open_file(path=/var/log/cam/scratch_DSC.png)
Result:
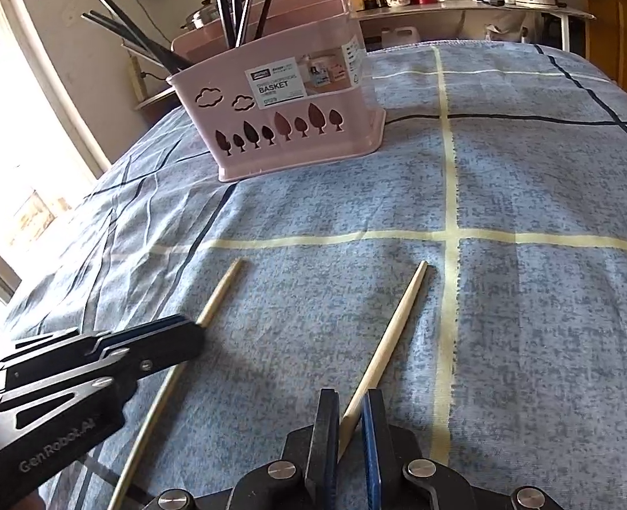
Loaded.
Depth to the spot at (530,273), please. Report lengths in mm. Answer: 137 mm
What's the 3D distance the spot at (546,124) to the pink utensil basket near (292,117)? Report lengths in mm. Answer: 202 mm
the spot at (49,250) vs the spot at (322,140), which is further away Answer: The spot at (49,250)
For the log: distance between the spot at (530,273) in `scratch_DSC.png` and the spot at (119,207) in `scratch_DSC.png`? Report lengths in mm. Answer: 406 mm
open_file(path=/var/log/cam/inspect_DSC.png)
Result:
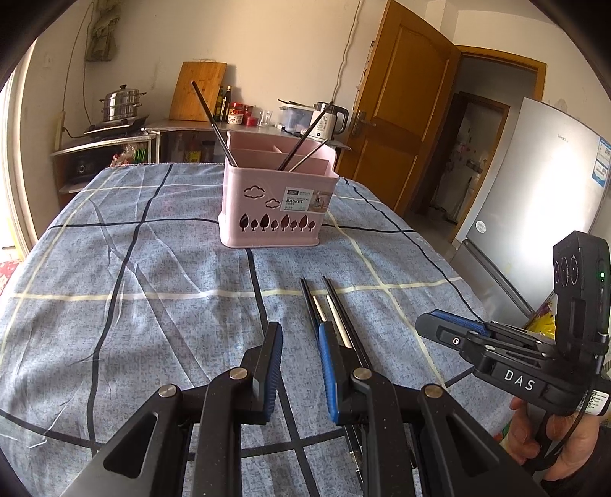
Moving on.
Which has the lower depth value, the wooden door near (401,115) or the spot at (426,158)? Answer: The wooden door near (401,115)
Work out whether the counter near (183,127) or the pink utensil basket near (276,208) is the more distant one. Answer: The counter
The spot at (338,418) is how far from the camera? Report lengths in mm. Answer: 66 mm
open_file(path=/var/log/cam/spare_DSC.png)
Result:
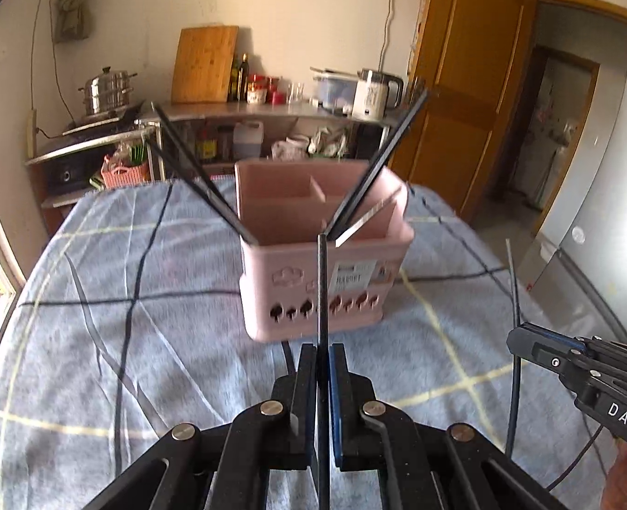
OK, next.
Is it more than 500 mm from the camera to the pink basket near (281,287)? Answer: No
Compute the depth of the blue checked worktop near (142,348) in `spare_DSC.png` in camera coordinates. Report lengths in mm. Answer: 229 mm
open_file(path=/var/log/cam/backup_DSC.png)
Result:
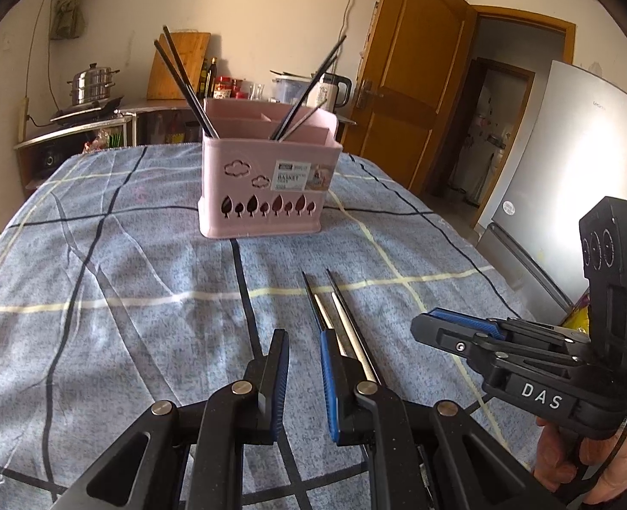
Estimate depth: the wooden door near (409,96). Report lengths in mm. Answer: 1367 mm
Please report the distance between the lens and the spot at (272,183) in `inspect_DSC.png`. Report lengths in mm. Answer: 269 mm
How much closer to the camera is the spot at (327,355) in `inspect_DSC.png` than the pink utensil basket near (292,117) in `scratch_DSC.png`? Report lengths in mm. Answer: 165 mm
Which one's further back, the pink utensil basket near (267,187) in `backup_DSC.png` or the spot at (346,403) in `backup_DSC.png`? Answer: The pink utensil basket near (267,187) in `backup_DSC.png`
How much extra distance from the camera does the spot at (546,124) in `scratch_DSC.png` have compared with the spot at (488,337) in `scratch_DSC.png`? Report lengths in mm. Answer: 100 mm
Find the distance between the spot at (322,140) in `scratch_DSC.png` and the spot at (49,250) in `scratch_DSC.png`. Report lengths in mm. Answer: 409 mm
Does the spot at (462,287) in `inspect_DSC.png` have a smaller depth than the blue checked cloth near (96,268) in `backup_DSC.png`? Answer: No
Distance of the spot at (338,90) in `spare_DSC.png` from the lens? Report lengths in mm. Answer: 1260 mm
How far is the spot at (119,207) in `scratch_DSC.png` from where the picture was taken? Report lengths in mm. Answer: 368 mm
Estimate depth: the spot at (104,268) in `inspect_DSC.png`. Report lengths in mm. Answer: 209 mm
